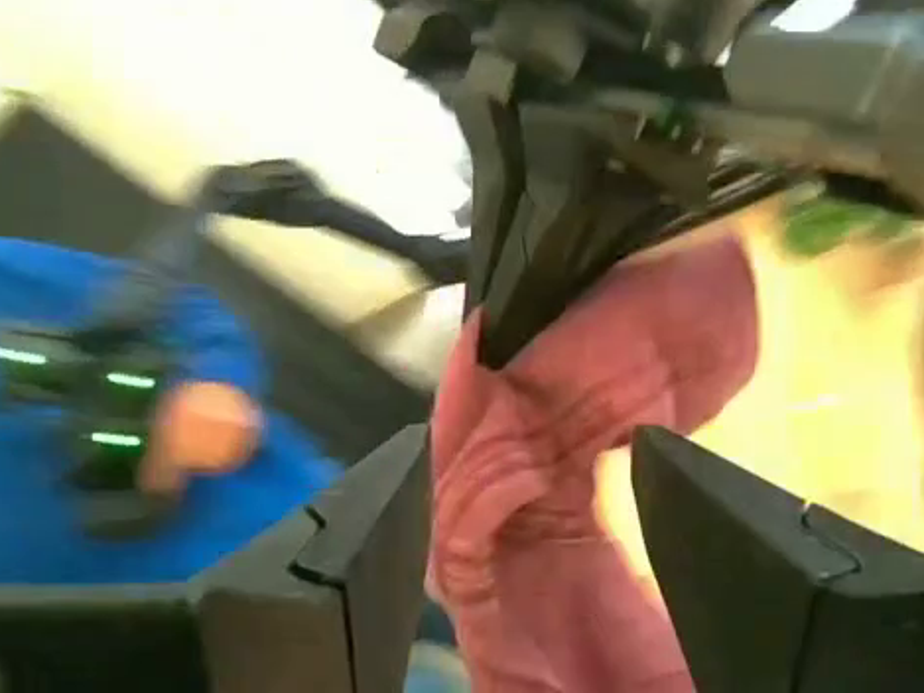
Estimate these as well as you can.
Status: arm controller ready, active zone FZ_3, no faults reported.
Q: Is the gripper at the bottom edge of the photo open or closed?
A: Open
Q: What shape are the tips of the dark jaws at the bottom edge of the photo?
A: Tapered and angular
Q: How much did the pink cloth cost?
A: The photo can't show what the pink cloth cost.
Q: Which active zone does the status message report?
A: The active zone reported is FZ_3.
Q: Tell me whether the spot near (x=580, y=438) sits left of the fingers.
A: no
